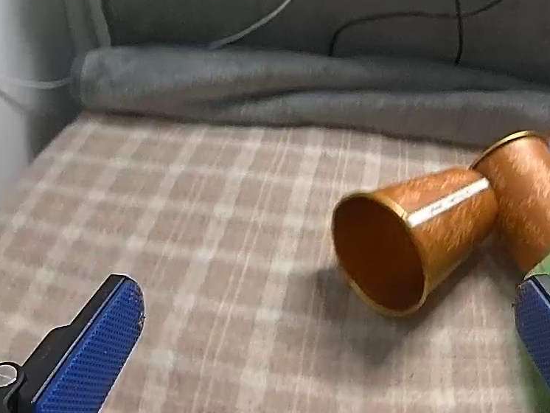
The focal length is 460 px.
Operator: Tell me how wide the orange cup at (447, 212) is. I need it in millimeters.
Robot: It measures about 59 mm.
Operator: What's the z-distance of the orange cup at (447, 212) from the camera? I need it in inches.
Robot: Roughly 9.1 in from the viewpoint.
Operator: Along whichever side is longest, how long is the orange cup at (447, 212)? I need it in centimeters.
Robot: Maybe 9.4 cm.
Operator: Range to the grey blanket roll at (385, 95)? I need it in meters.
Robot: It's roughly 0.367 m from the lens.
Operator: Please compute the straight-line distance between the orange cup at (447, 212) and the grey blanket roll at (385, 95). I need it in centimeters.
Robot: Estimated: 15.6 cm.
